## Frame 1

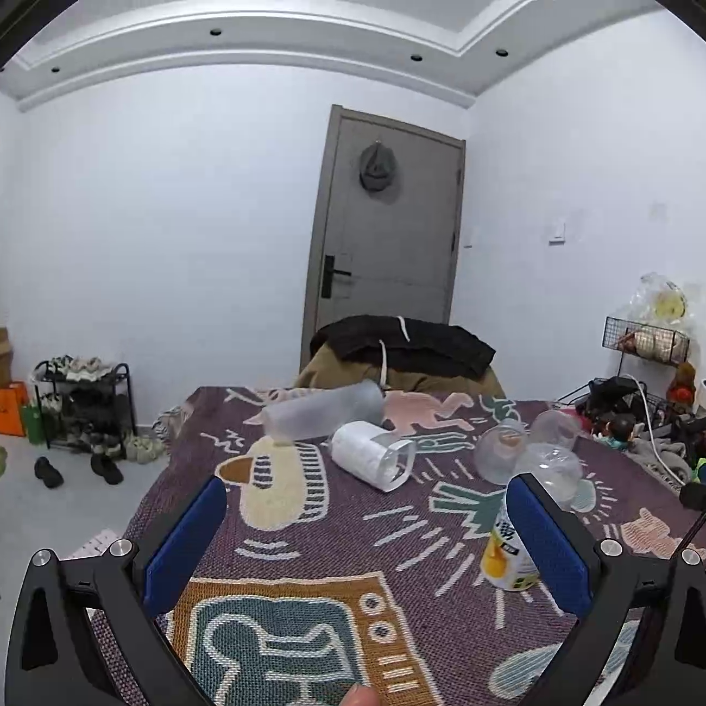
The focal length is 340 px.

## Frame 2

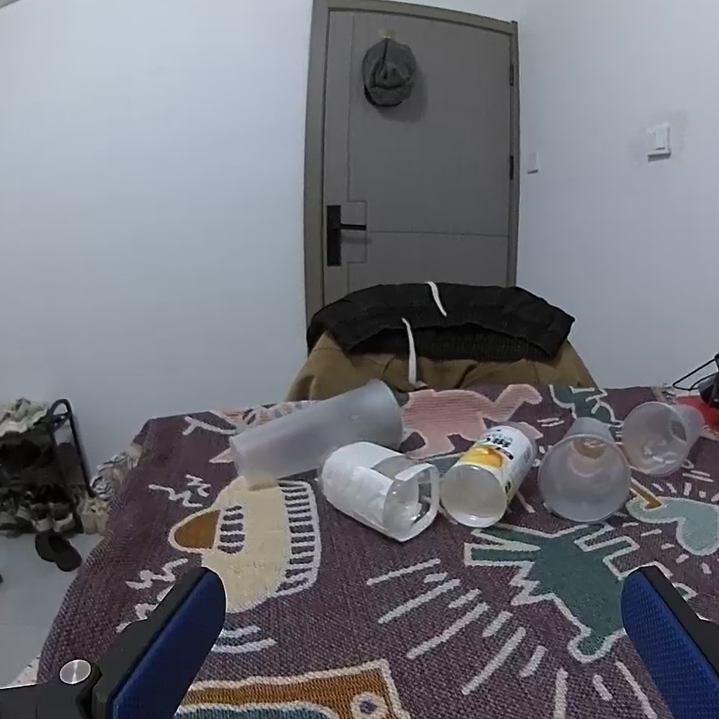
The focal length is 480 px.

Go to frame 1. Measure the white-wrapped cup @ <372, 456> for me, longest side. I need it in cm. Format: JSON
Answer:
{"estimate_cm": 11.4}
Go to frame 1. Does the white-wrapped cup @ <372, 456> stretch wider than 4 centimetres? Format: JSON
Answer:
{"estimate": true}
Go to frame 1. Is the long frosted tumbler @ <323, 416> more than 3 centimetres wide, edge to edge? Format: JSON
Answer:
{"estimate": true}
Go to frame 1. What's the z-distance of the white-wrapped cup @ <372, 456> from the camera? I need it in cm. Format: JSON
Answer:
{"estimate_cm": 38.6}
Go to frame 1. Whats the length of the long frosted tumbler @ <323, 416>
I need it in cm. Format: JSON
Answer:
{"estimate_cm": 19.5}
